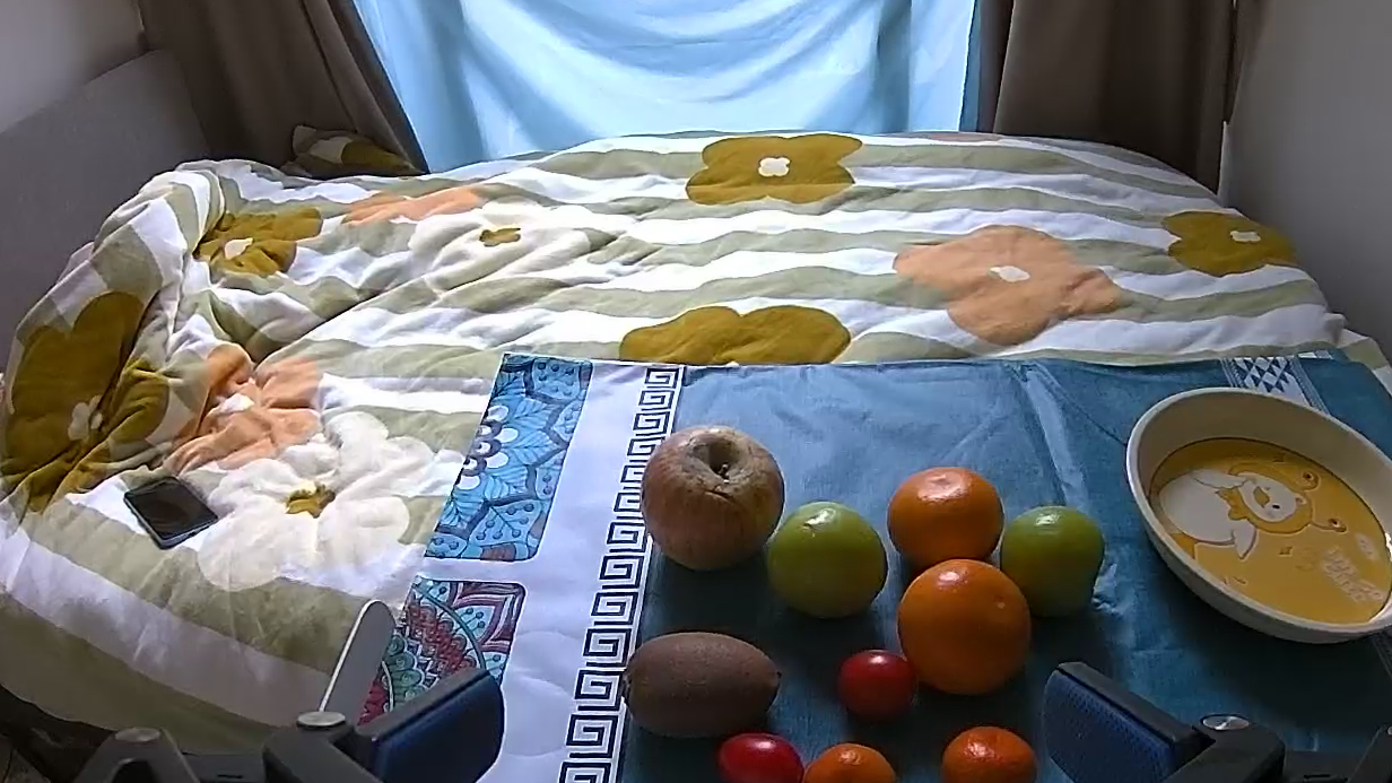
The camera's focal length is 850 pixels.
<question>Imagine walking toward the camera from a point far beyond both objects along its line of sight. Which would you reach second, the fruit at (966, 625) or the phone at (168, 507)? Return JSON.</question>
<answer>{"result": "the fruit"}</answer>
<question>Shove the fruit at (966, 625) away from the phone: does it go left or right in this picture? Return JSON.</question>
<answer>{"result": "right"}</answer>
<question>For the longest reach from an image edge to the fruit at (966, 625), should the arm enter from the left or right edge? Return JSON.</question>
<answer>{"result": "left"}</answer>
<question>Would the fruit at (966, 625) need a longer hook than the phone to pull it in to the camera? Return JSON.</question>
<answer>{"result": "no"}</answer>
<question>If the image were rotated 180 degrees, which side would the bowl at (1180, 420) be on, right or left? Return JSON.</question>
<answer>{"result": "left"}</answer>
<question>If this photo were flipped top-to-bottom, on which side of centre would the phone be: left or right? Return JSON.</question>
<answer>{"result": "left"}</answer>
